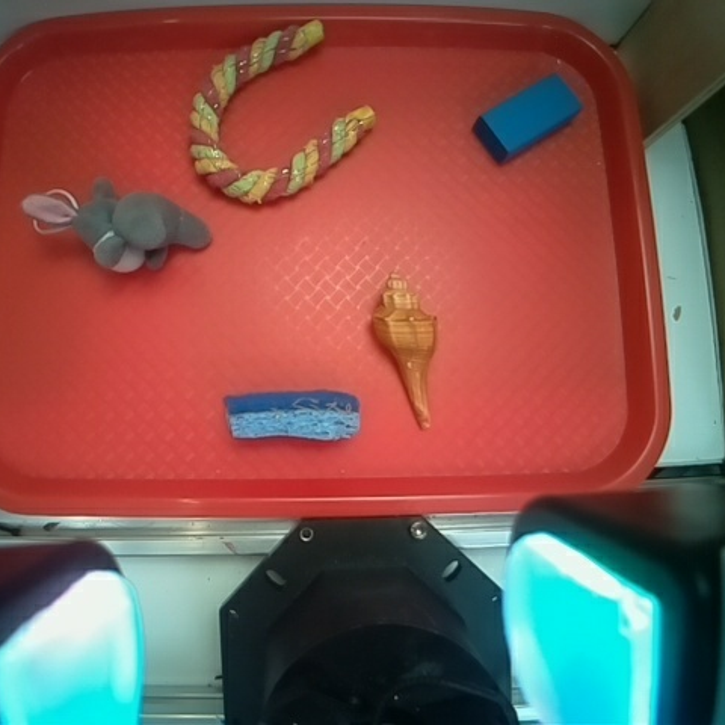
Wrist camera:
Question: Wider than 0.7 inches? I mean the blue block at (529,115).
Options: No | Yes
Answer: Yes

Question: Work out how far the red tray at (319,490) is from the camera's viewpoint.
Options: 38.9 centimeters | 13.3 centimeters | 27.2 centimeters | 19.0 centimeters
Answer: 27.2 centimeters

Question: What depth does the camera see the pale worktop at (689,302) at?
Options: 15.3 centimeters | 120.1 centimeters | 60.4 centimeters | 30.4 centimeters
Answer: 30.4 centimeters

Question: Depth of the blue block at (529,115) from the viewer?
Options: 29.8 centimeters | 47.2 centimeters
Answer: 29.8 centimeters

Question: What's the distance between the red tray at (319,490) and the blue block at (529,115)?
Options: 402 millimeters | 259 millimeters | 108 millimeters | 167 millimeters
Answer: 259 millimeters

